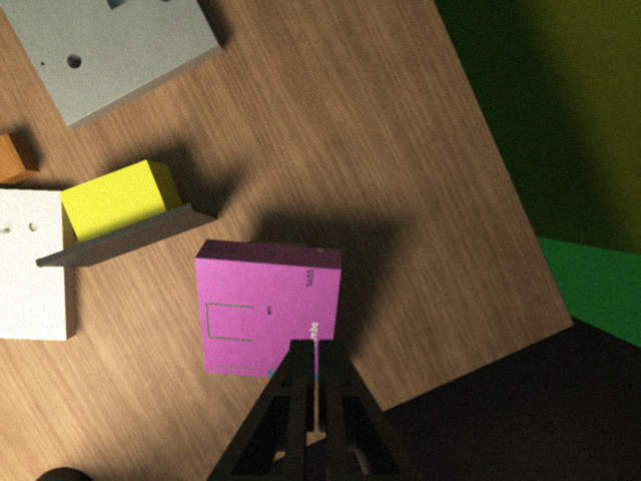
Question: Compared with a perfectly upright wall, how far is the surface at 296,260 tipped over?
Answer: 22°

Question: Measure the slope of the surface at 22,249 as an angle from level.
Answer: 0°

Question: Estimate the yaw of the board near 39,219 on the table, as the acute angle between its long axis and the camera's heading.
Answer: 3°

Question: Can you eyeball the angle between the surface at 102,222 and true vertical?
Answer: 90°

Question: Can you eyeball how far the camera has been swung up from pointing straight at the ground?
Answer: 6°

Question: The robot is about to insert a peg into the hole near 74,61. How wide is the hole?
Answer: 1.5 cm

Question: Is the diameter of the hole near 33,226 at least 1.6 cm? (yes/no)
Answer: no

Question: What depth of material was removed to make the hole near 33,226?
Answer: 0.4 cm

